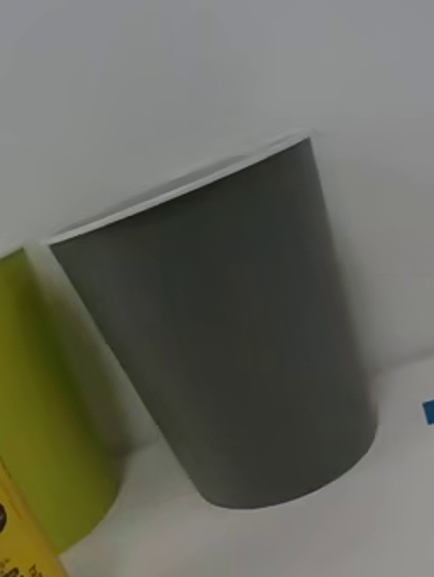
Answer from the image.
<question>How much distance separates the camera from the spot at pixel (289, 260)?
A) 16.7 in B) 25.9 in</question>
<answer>A)</answer>
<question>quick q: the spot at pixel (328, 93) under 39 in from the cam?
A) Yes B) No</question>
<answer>A)</answer>
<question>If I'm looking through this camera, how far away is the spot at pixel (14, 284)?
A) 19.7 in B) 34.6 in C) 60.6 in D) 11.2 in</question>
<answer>A)</answer>
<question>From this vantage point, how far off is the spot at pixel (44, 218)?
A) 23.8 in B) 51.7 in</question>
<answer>A)</answer>
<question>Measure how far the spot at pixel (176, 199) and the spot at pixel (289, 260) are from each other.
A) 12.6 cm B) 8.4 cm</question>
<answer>B)</answer>
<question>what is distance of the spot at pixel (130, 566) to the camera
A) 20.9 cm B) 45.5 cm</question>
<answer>B)</answer>
